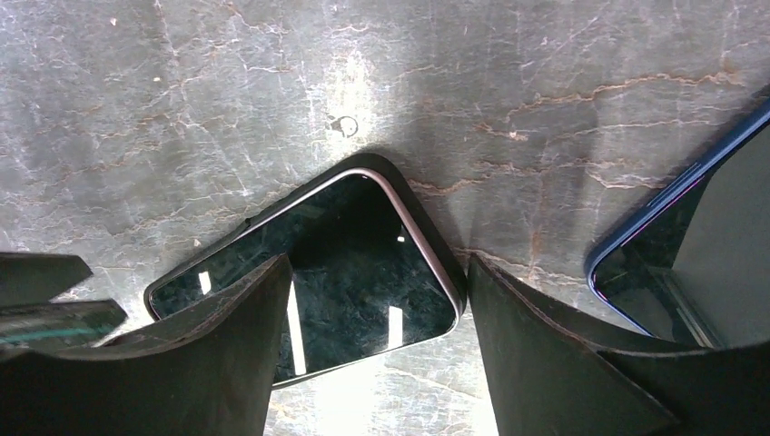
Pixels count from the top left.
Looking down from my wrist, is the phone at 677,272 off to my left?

no

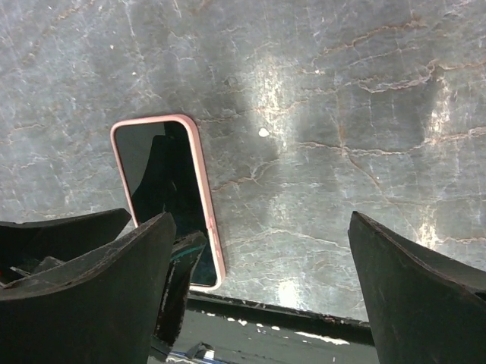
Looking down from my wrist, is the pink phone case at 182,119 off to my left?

yes

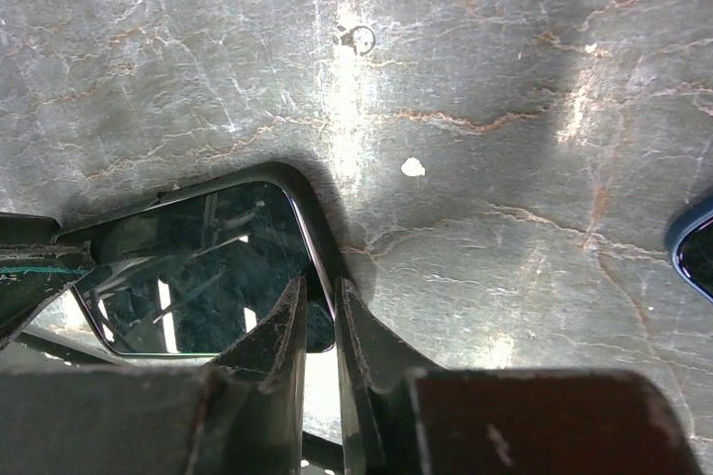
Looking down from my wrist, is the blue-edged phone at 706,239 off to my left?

no

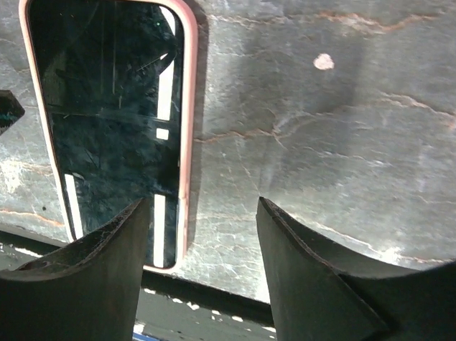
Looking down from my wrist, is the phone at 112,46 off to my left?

yes

